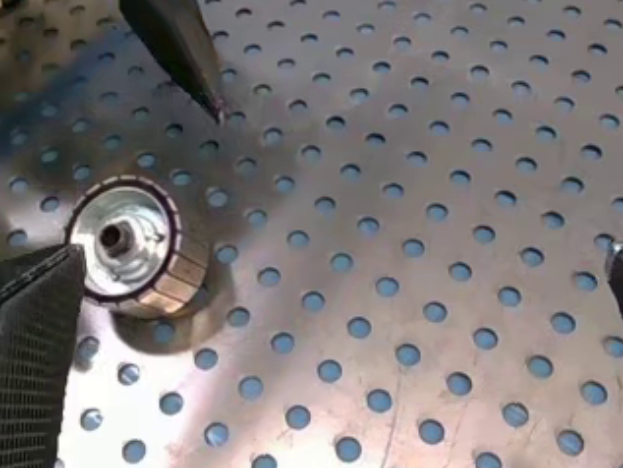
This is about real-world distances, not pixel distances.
How far is the spot at (34, 122) from the spot at (592, 431)? Roughly is fine.
Answer:
around 8 in
In this picture, how far from the camera is the spot at (606, 372)? Roughly is fine.
Answer:
around 8 in
Find the distance between the spot at (409, 286) and the camera. Roughly is fine.
Answer:
around 9 in
Please tell me the depth of the spot at (319, 400) as seen from the camera. Roughly is fine.
Answer:
around 8 in
quick check: the spot at (34, 122) or the spot at (48, 2) closer to cam?
Answer:
the spot at (34, 122)
Estimate the true distance between the spot at (409, 286) and the spot at (606, 372). Roughly is fine.
Answer:
around 2 in
